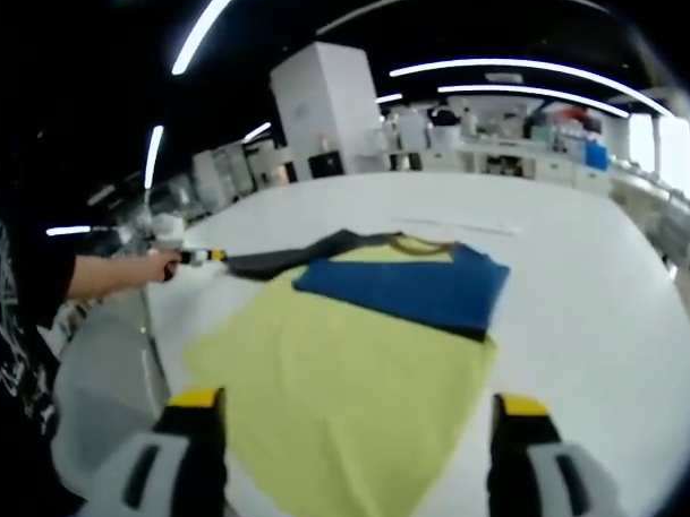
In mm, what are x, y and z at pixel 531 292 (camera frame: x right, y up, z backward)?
(223, -35, -221)

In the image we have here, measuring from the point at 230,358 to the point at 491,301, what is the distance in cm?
33.5

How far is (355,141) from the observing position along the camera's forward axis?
8.459ft

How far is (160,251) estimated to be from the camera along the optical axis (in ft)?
1.279

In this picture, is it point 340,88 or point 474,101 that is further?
point 474,101

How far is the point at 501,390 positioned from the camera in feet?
0.487

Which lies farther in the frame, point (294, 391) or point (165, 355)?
point (165, 355)

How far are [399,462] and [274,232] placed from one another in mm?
603

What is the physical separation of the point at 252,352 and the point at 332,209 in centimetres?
48.7

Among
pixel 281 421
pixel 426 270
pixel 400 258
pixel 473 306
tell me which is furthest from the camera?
pixel 400 258

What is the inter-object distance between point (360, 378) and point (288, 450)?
10.0 cm

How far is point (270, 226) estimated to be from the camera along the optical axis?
69.4 centimetres

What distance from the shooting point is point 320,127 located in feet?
8.290

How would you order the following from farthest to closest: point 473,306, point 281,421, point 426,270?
point 426,270
point 473,306
point 281,421

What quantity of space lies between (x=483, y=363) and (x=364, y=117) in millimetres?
2978

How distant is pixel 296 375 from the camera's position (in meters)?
0.229

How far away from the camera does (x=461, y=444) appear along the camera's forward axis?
0.409 feet

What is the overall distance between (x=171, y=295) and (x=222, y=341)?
0.351 m

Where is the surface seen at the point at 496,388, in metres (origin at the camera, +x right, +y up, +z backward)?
(0.130, -0.109, -0.152)

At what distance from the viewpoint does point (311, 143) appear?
271.9 centimetres

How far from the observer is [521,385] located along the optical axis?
0.144 metres

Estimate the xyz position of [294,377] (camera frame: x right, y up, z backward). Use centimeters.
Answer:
(-5.5, -12.5, -22.7)

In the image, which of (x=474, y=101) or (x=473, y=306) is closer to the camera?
(x=473, y=306)
